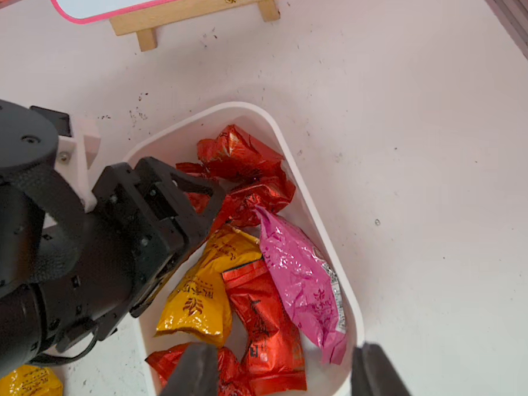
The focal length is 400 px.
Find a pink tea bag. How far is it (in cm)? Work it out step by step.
Pixel: (304, 277)
Endpoints: (279, 293), (333, 270)
Apparent size = √((333 − 279)² + (293 − 270)²) = 59 px
Actual size ≈ 5.0 cm
Depth = focal length × actual size ÷ apparent size = 400 × 5.0 ÷ 59 = 33.9 cm
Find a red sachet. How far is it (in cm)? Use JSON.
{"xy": [272, 365], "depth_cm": 32.5}
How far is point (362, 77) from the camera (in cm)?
44.2
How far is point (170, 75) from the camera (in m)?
0.477
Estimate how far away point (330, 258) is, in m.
0.309
